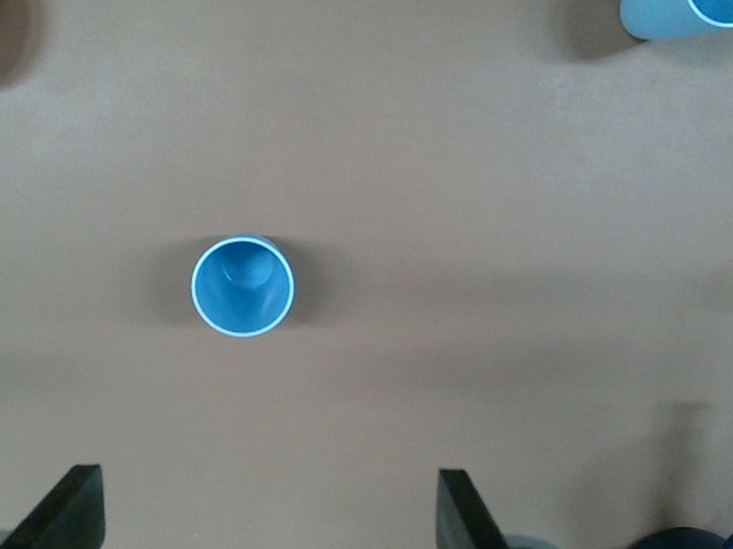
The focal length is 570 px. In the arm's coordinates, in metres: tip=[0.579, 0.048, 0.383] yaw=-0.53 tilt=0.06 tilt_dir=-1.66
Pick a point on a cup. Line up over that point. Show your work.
Cup: pixel (242, 277)
Going straight down, the gripper lands at: (286, 282)
Error right in the image ≈ -0.042 m
Error up in the image ≈ -0.006 m
Image right, in the arm's axes = (cos(yaw), sin(yaw)) = (cos(-0.53), sin(-0.53)) = (0.863, -0.506)
Image up, in the arm's axes = (-sin(yaw), cos(yaw)) = (0.506, 0.863)
Move = error right × image right + error up × image up = -0.042 × (0.863, -0.506) + (-0.006) × (0.506, 0.863) = (-0.039, 0.016) m
Goal = tip + move = (0.579, 0.048) + (-0.039, 0.016) = (0.540, 0.064) m
Distance to move = √((-0.039)² + 0.016²) = 0.042 m
Lined up before the move (within 0.02 m)? 0.042 ≥ 0.02, so no
